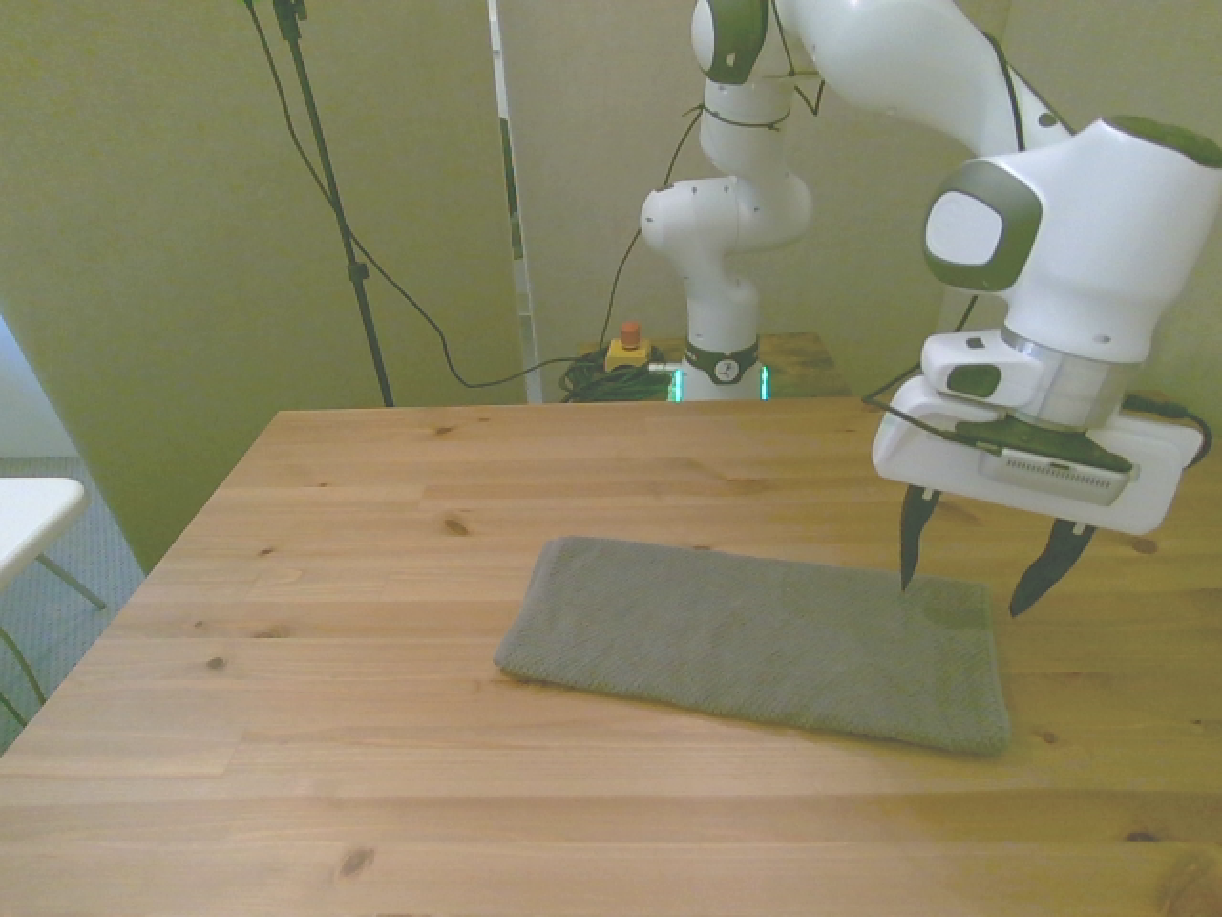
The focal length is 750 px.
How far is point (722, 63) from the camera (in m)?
0.765
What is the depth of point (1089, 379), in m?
0.472
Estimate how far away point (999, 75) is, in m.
0.615
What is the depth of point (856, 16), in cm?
61.7
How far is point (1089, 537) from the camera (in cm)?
54.7
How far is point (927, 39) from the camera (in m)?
0.605
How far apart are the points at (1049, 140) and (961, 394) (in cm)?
25.1
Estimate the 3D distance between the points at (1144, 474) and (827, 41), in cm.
43.0
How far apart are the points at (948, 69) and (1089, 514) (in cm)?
37.2
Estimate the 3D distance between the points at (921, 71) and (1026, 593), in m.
0.428
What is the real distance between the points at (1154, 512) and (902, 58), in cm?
40.0
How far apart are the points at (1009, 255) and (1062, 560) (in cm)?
23.2
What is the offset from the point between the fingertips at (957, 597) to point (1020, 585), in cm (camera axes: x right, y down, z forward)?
4.3, -1.2, -1.5
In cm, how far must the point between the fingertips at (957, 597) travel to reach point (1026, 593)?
5.0
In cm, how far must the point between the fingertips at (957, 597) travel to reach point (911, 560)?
5.5
